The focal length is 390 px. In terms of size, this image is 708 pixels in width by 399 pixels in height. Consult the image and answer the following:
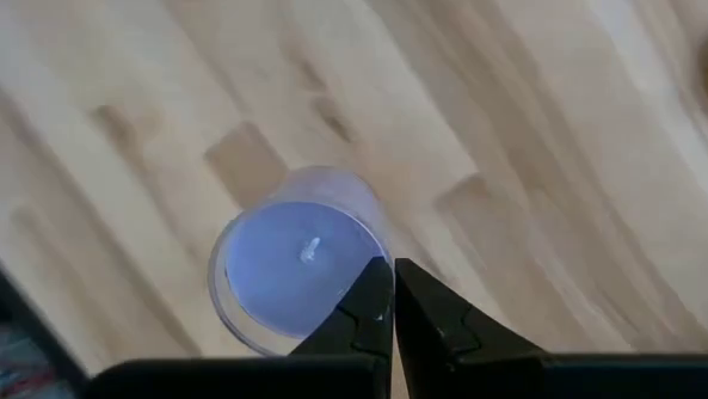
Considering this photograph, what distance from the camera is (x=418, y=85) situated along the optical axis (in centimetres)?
21.4

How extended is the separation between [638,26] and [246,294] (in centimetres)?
22.3

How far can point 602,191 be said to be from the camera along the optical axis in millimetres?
208

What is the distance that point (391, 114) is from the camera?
22.0 centimetres

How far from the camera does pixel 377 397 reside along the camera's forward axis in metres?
0.037

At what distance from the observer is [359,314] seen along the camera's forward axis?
0.230 ft

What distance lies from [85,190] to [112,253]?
0.046 metres

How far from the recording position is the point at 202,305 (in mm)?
263

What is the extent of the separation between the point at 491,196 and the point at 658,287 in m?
0.107

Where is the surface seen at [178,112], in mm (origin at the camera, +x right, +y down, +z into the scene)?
(-109, -53, 242)

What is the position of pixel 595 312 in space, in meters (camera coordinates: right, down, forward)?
(0.141, 0.066, 0.221)

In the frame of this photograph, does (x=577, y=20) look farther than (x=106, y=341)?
No

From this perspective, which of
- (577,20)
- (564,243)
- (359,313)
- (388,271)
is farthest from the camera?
(564,243)

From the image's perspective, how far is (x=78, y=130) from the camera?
256 millimetres

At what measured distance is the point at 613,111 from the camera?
201 millimetres

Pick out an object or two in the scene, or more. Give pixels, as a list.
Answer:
- clear glass (296, 259)

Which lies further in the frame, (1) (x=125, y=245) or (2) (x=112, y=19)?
(1) (x=125, y=245)

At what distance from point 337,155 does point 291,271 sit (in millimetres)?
122
